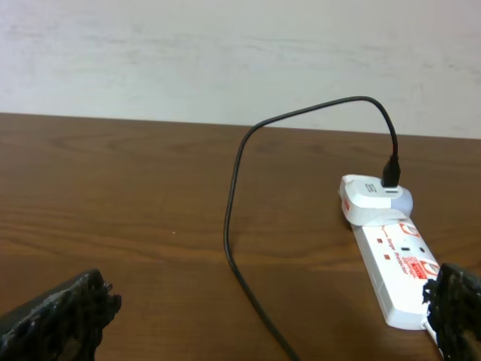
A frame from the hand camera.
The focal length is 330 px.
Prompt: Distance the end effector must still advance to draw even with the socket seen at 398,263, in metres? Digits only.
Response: 0.166

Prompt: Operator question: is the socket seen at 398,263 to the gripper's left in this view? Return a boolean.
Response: False

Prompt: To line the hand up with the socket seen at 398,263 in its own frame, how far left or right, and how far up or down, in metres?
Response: 0.122 right, 0.122 down

